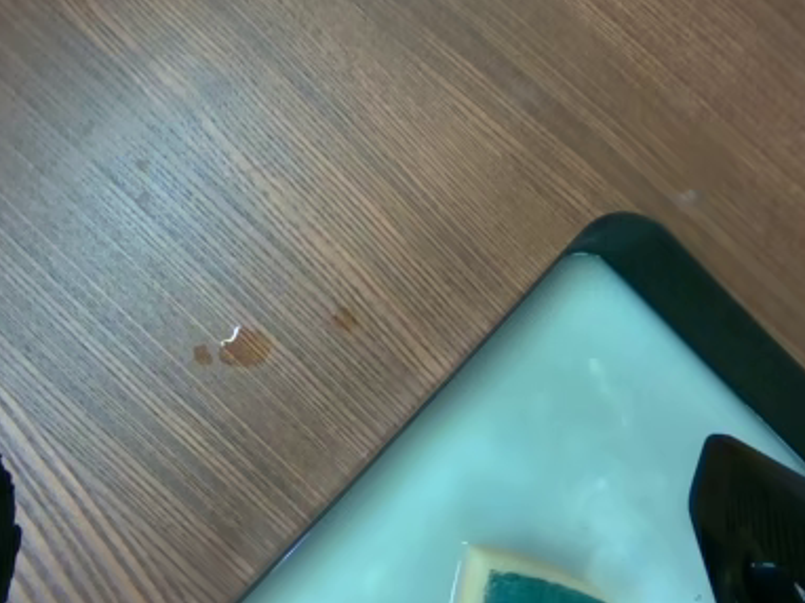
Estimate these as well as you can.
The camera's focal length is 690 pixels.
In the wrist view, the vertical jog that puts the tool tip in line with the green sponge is 143 mm down.
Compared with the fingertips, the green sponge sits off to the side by 53 mm to the right.
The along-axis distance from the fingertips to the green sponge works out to 93 mm.
